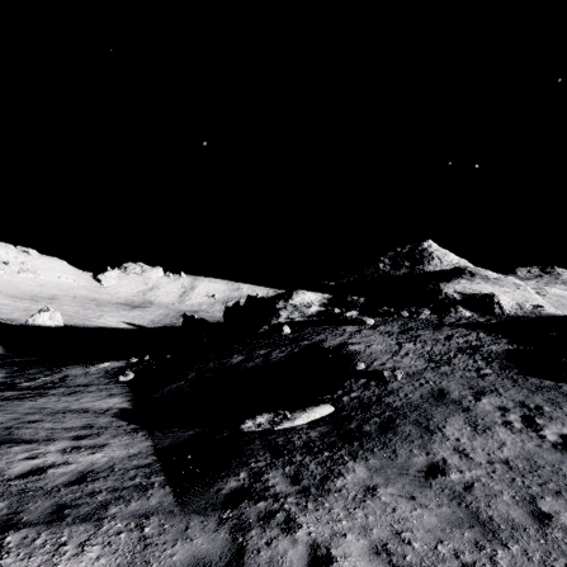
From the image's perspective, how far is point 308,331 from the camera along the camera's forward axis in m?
25.9

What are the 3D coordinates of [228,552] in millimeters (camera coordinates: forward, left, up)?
(5240, 754, -3719)

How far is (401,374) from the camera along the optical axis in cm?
1499

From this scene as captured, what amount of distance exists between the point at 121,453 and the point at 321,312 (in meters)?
24.2

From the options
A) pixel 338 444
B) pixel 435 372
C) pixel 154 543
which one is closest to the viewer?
pixel 154 543

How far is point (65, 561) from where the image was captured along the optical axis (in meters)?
4.74

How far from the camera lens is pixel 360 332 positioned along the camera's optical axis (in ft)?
80.1

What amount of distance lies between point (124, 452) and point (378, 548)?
6.23 m

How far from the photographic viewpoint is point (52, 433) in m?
9.90

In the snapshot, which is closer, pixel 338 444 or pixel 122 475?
pixel 122 475

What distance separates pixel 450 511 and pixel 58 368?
795 inches

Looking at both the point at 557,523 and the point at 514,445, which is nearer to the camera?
the point at 557,523

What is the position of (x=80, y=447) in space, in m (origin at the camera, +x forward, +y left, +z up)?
(9.03, 4.87, -3.97)

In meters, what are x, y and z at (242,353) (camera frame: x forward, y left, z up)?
(21.30, 2.23, -3.87)

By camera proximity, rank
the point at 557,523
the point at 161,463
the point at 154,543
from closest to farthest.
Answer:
the point at 154,543 < the point at 557,523 < the point at 161,463

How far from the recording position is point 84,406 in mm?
13759

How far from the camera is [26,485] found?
6.84 metres

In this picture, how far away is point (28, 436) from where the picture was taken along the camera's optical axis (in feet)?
30.5

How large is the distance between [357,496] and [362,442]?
109 inches

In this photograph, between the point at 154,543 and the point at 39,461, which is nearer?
the point at 154,543

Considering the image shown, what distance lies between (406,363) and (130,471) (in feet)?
41.3

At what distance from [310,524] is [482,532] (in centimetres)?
272

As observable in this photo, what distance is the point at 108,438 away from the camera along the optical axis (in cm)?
1011
